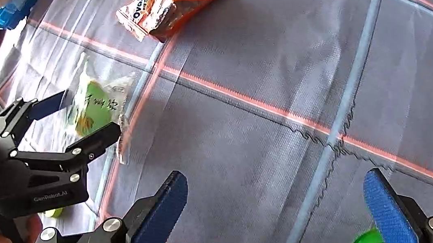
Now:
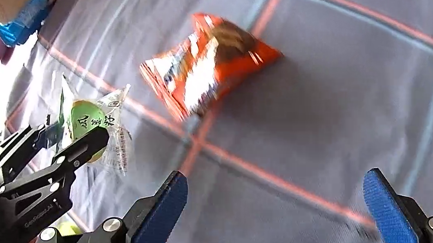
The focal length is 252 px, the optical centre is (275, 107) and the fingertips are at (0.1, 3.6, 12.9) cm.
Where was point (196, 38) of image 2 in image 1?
out of view
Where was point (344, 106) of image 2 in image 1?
[282, 25]
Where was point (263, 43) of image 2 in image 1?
out of view
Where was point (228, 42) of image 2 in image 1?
out of view
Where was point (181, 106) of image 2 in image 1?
[144, 29]
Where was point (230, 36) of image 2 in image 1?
out of view
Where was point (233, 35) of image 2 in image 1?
out of view
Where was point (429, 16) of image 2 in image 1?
out of view
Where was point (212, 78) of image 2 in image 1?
[168, 2]
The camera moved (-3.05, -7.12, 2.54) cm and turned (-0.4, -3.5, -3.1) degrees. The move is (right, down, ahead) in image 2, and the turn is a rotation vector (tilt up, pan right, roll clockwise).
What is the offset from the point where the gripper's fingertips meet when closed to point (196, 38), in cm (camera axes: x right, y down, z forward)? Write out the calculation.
Same point in image 1: out of view, so can't triangulate
Depth by eye ~ 16.4 cm
Right of the camera ~ -5.5 cm
Down from the camera ~ -4.8 cm
From the fingertips = (right, down, depth) - fingertips = (-5.5, -4.8, 16.4) - (0.1, 3.6, 12.9) = (-5.6, -8.4, 3.5) cm
Between the fingers? no
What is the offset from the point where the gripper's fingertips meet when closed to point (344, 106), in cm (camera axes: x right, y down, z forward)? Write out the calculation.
Same point in image 1: (282, 25)
Lens distortion: small
Corrected for the turn = (282, 25) rotated by (0.4, 3.5, 3.1) degrees = (302, 24)
Shift in y = 24 - 106 = -82 px
Pixels from centre = 24 - 107 = -83 px
Depth = (focal length * move down - pixels from centre * move ahead) / shift = (252 * (-7.12) - (-83) * 2.54) / (-82) = (-1794.24 - (-210.82)) / (-82) = -1583.42 / (-82) = 19.3 cm
Right of the camera = (x - centre x) * depth / focal length = (344 - 275) * 19.3 / 252 = 5.3 cm
Down from the camera = (y - centre y) * depth / focal length = (106 - 107) * 19.3 / 252 = -0.1 cm
From the fingertips = (right, down, depth) - fingertips = (5.3, -0.1, 19.3) - (0.1, 3.6, 12.9) = (5.2, -3.7, 6.4) cm
Between the fingers? no
